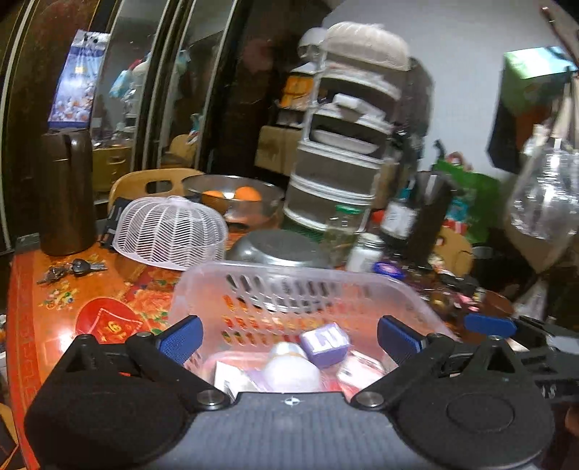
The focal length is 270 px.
1. Locate a tiered rack with one point. (Use "N/A" if it's out of view.)
[344, 144]
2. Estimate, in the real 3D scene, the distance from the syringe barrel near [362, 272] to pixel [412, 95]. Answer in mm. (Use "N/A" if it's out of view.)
N/A
3. Find the distance between pixel [159, 280] and pixel [389, 107]. Answer in mm.
675 millimetres
4. Point to a brown jug. (Use "N/A" if it's out of view.)
[67, 191]
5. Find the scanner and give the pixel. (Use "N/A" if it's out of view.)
N/A
6. Where in the image can you see a purple box? (Use "N/A" if it's out of view.)
[324, 343]
